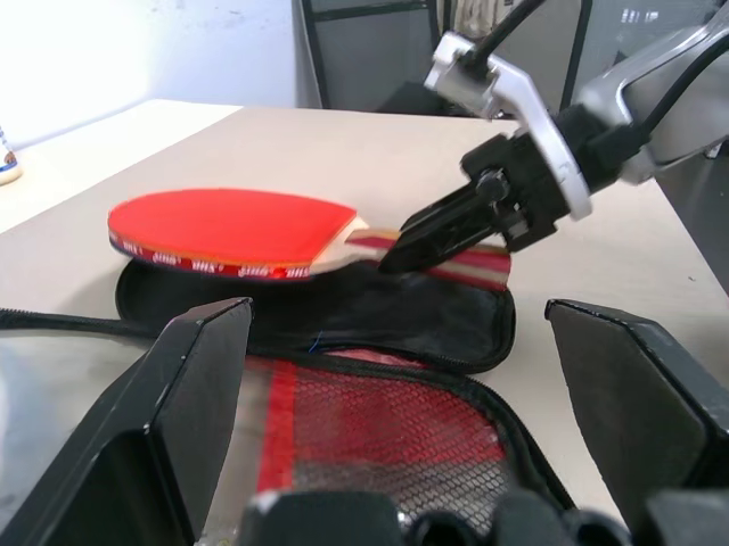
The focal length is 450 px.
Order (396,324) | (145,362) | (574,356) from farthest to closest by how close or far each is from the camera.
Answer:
(396,324)
(574,356)
(145,362)

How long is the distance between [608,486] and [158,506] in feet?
0.242

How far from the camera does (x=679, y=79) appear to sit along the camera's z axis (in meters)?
0.201

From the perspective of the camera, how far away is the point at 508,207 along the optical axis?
0.232m

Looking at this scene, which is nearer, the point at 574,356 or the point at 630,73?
the point at 574,356

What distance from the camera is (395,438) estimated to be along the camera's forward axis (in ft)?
0.671

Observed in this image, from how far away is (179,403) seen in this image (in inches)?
2.49

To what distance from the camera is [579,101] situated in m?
0.234

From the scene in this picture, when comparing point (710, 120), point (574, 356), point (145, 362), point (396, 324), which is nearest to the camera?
point (145, 362)

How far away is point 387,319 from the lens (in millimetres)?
287

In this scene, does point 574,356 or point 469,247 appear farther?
point 469,247

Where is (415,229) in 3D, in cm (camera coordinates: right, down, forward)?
(2.8, -2.7, 25.4)

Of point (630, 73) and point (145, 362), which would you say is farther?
point (630, 73)

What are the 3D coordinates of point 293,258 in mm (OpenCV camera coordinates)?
(-40, -10, 250)

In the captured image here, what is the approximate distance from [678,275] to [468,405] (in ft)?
0.717

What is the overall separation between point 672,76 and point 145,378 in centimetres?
24.6

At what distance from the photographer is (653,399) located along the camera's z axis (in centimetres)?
6.7

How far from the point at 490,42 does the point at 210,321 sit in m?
0.186

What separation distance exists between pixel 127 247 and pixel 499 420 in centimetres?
21.8

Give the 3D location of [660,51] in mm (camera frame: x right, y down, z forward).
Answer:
(138, -107, 210)

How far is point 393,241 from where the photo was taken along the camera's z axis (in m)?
0.265

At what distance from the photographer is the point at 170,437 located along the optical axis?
61 mm

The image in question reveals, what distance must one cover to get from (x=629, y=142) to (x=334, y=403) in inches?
7.37
